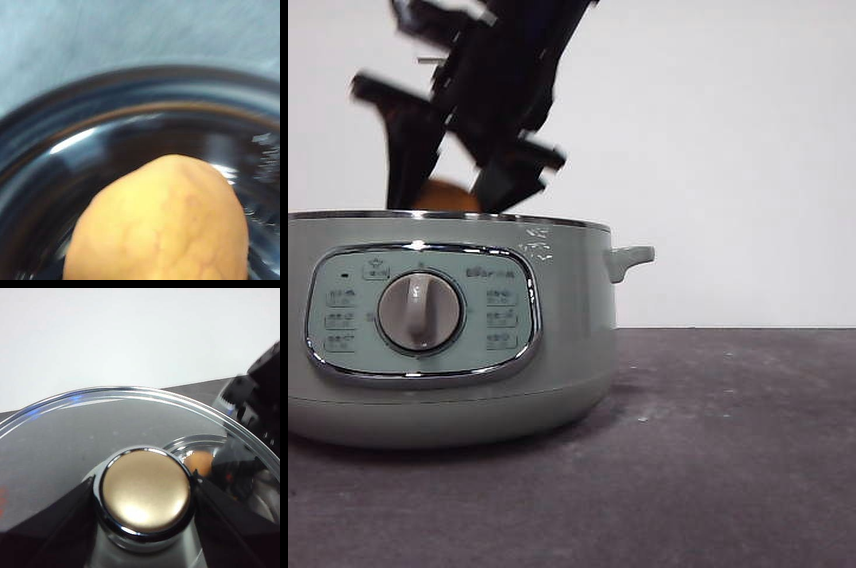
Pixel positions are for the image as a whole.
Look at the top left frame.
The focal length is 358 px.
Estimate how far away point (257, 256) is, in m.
0.21
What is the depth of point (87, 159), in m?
0.19
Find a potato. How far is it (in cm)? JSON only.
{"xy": [158, 270], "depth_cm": 8.8}
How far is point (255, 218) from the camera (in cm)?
20.9
